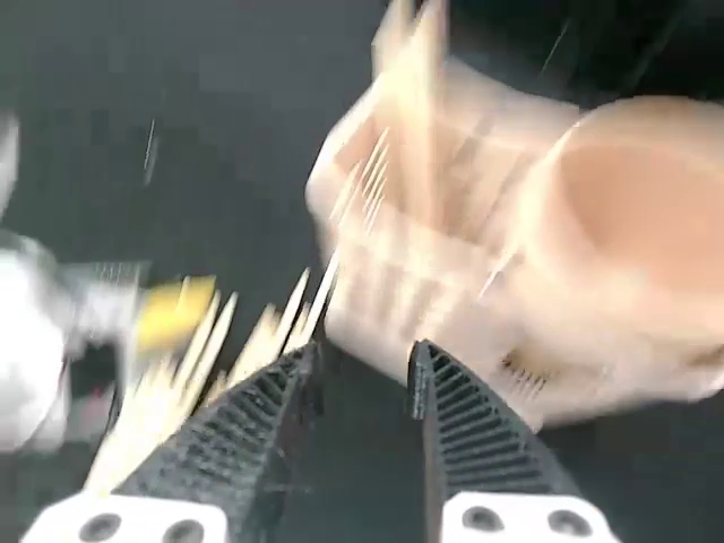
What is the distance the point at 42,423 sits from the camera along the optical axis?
27.8cm

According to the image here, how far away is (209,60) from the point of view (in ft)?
1.161

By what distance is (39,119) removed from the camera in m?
0.332

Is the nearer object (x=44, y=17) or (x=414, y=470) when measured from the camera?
(x=414, y=470)

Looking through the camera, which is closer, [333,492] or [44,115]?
[333,492]

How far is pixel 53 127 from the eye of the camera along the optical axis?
0.331 m

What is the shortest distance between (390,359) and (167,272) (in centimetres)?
14.1

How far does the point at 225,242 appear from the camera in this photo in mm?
312

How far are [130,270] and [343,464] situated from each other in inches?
6.51

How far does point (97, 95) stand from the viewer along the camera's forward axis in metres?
0.340

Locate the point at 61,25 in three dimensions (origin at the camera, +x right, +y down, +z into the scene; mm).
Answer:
(-205, -167, 359)

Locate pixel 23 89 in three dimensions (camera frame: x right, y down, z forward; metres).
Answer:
(-0.219, -0.115, 0.338)

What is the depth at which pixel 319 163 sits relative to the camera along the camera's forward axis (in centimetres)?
33.4

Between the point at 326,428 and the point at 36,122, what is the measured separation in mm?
266

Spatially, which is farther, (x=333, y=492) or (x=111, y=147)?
(x=111, y=147)

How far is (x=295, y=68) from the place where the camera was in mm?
356

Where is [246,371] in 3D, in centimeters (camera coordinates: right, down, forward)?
(-6.2, 6.0, 28.9)

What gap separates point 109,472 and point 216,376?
0.071 meters

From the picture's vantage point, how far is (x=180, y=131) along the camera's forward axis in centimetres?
33.5

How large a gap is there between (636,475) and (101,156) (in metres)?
0.367

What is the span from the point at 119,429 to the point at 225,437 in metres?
0.220
